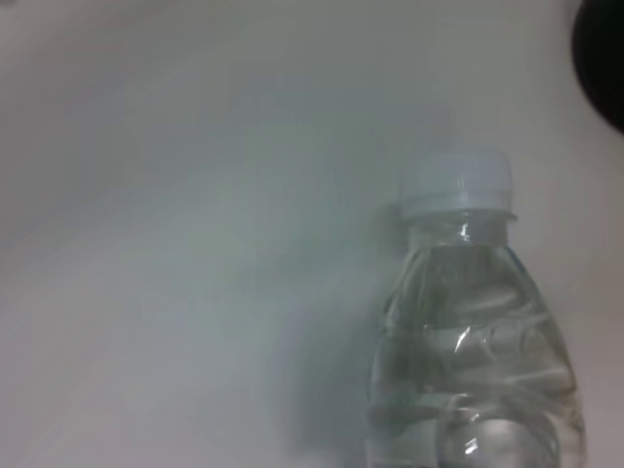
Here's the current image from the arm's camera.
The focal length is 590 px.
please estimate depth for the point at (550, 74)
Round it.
9 in
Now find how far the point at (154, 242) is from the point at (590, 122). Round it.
7 in
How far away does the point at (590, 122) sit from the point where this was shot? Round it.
9 in
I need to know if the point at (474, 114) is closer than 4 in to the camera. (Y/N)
N
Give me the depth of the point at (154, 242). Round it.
9 in
